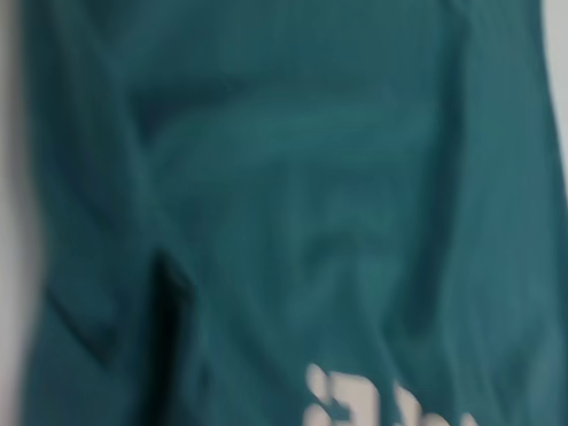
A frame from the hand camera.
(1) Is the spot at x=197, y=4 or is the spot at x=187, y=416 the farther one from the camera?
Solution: the spot at x=197, y=4
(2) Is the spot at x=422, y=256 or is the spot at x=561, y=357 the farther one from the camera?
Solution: the spot at x=561, y=357
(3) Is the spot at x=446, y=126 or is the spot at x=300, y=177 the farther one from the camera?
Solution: the spot at x=446, y=126
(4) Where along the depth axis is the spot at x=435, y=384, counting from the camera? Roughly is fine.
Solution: 368 mm
